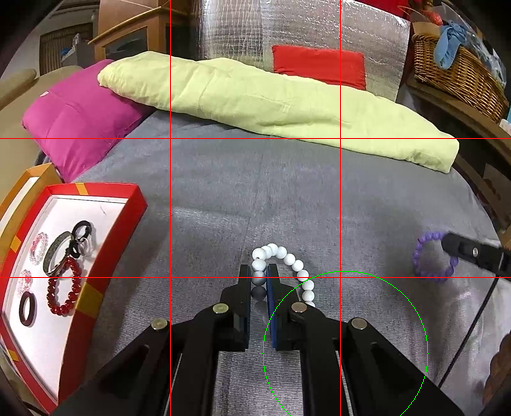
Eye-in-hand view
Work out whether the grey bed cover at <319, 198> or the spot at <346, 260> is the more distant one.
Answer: The grey bed cover at <319, 198>.
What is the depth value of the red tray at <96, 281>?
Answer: 4.6 inches.
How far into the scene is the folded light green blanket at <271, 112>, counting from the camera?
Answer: 12.0 inches.
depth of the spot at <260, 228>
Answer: 7.5 inches.
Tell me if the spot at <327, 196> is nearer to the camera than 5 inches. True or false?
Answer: False.
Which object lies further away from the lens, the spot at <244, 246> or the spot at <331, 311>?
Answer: The spot at <244, 246>.
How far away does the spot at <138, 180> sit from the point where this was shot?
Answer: 9.3 inches.
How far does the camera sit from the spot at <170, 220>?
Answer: 7.5 inches.
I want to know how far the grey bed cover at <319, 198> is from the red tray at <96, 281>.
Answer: 9.6 inches.
